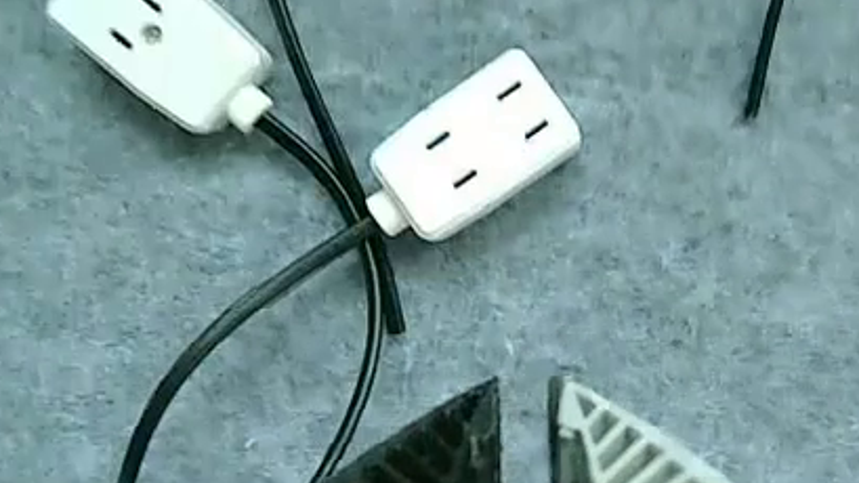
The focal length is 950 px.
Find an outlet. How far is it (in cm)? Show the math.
Position in the image: (490, 137)
Edges: (377, 215), (555, 93)
Size in pixels = sqrt((555 - 377)^2 + (215 - 93)^2) = 216 px
Physical size ≈ 5.7 cm
Depth = focal length * physical size / size in pixels = 950 * 5.7 / 216 = 25.1 cm
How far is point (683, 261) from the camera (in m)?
0.260
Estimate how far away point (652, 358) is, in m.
0.262
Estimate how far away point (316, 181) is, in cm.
26.5
